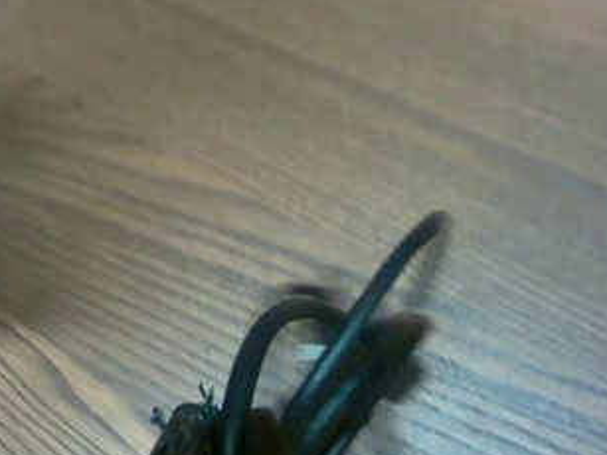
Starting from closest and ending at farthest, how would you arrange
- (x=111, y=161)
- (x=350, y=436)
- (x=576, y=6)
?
(x=350, y=436) → (x=111, y=161) → (x=576, y=6)

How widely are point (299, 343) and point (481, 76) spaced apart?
7.10 inches

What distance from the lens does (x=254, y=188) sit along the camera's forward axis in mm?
340

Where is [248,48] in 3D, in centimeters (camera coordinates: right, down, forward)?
(-3.4, -10.7, 37.9)

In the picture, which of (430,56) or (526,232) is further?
(430,56)

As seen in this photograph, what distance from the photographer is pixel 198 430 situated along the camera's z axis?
8.2cm

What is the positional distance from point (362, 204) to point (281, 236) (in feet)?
0.147

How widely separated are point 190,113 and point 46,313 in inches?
5.31

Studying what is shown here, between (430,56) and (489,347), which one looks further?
(430,56)

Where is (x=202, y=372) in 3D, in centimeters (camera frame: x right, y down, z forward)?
(-4.8, 6.8, 30.2)

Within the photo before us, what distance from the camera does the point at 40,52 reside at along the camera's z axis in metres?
0.386

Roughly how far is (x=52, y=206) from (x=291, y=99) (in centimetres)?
14.6

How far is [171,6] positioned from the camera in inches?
15.58

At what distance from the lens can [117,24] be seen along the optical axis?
15.42 inches

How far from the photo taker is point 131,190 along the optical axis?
13.50 inches

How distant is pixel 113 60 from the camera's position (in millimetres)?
380

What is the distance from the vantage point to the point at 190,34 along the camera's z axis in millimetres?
385

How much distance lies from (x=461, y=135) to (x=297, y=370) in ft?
0.498

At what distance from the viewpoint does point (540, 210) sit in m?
0.329

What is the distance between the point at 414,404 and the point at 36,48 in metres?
0.304

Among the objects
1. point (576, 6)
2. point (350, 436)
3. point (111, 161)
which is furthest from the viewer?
point (576, 6)

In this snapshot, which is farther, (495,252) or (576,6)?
(576,6)

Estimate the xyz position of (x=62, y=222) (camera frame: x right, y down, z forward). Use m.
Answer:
(-0.131, -0.003, 0.336)
